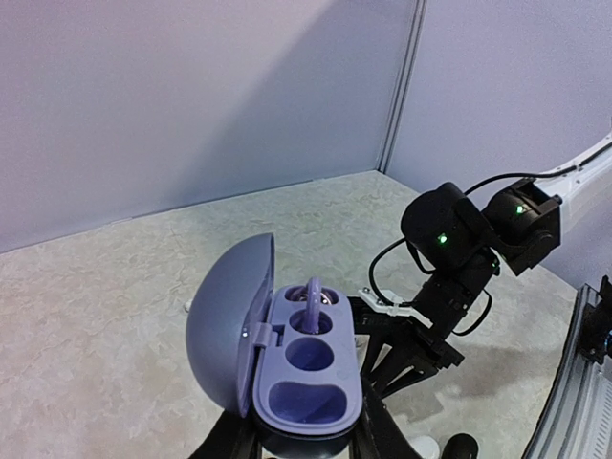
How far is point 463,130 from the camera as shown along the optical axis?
0.83m

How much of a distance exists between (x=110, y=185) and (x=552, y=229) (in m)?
0.67

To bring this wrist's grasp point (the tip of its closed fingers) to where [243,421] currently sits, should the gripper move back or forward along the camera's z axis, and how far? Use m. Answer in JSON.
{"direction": "back", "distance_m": 0.022}

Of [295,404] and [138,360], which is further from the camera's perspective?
[138,360]

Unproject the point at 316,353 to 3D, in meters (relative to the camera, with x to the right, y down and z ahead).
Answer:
(0.004, 0.037, 0.088)

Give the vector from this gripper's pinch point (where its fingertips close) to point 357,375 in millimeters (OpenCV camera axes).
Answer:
(14, -14, -15)

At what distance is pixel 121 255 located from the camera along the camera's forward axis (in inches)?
18.77

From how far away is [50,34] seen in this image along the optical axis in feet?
1.10

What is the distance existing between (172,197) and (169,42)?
1.012ft

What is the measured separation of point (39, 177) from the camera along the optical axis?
1.410ft

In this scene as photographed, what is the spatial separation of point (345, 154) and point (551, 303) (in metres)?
0.67

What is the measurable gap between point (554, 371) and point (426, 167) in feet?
2.32

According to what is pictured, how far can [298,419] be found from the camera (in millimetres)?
71

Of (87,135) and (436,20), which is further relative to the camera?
(436,20)

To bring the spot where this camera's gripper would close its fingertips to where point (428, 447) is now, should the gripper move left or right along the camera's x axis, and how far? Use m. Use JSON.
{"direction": "right", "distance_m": 0.130}

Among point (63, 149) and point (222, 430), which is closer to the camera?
point (222, 430)

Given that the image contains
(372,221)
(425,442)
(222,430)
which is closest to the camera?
(222,430)

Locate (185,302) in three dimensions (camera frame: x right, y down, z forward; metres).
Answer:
(-0.164, 0.108, 0.423)

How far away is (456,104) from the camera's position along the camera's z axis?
82.3 cm

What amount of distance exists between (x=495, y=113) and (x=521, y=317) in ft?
1.78

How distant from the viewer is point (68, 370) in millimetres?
286

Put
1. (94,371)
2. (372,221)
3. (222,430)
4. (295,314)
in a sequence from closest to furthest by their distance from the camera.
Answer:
(222,430), (295,314), (94,371), (372,221)

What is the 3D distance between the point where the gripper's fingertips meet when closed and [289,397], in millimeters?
23

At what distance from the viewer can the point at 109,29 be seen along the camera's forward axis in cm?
39.5

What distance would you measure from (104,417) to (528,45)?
3.538 feet

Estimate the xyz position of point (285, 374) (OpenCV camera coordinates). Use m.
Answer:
(-0.004, 0.037, 0.075)

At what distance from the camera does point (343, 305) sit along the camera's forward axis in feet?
0.34
